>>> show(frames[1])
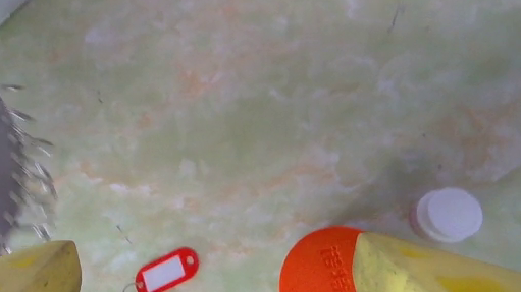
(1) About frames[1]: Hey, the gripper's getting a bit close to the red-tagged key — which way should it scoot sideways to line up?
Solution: Left.
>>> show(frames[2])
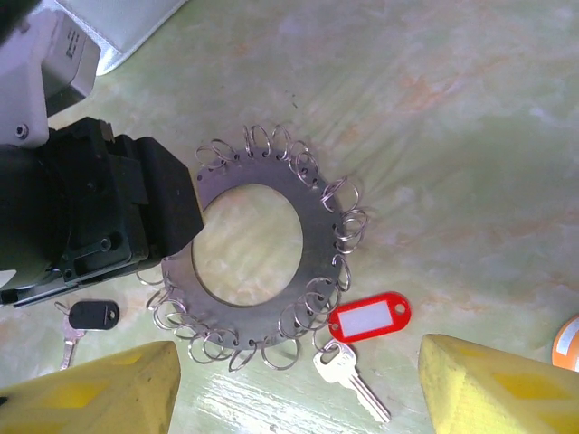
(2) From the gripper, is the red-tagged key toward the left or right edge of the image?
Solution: Right.
